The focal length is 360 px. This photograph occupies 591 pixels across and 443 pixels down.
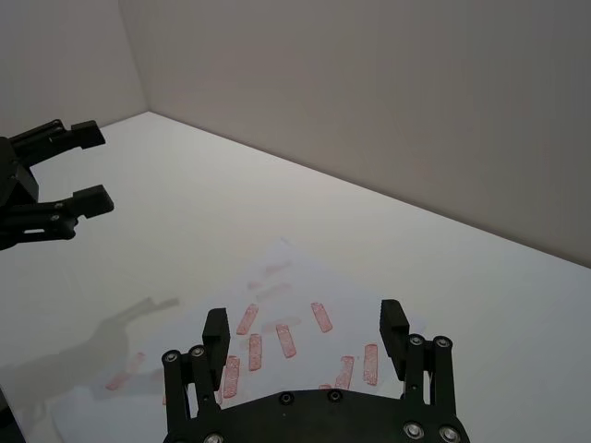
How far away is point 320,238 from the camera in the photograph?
47.0 cm

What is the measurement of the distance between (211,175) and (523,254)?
0.461 meters

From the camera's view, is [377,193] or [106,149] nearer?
[377,193]

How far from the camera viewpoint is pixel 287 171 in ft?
1.970

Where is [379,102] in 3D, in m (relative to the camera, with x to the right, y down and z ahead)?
(0.116, -0.168, 0.513)

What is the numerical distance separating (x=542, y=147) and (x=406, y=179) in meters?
0.175

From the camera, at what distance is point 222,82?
687 millimetres

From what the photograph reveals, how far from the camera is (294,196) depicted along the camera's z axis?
54.4 cm

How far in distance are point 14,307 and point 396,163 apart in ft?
1.697

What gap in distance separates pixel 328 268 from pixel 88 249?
0.314 m

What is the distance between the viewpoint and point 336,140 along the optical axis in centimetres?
58.8

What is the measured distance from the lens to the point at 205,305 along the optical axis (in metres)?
0.389

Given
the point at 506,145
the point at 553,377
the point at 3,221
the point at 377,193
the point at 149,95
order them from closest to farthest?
the point at 3,221
the point at 553,377
the point at 506,145
the point at 377,193
the point at 149,95

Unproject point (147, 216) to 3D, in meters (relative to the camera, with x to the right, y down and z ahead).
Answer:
(-0.215, -0.007, 0.519)

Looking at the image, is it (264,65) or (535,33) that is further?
(264,65)

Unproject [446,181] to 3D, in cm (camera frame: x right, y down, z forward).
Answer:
(20.6, -5.5, 49.9)

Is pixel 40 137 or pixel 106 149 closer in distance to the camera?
pixel 40 137

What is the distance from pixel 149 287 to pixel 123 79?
1.967ft

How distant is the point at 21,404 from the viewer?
0.318 m

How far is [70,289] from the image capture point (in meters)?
0.418

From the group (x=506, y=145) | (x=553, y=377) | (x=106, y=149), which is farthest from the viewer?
(x=106, y=149)

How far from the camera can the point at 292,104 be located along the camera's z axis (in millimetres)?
611

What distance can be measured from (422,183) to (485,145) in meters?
0.101
